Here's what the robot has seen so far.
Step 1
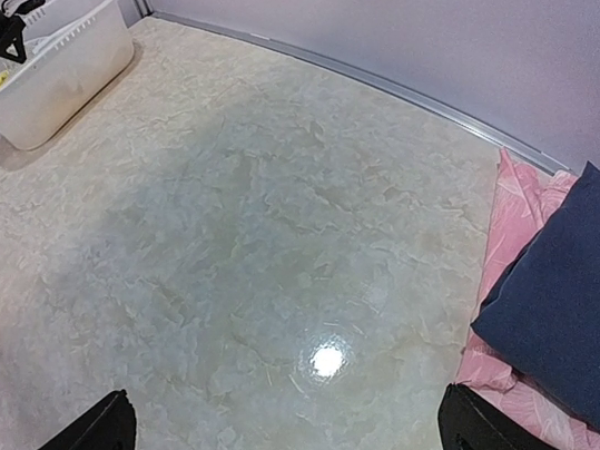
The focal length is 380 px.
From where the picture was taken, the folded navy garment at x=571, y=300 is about 10.1 inches away.
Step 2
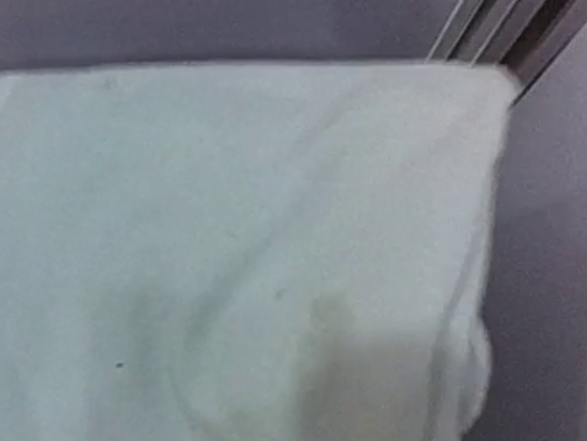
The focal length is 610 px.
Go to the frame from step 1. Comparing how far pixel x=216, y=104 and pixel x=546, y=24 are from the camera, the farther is pixel x=216, y=104.
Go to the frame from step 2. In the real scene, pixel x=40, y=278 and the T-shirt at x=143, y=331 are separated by 1.2 inches, point to point.
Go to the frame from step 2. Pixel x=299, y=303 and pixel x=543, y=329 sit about 4.6 inches from each other.
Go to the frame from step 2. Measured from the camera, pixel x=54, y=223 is 5.7 inches away.
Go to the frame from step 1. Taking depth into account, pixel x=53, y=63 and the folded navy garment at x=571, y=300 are 28.0 inches apart.
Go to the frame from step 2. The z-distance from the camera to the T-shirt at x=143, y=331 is 5.4 inches.
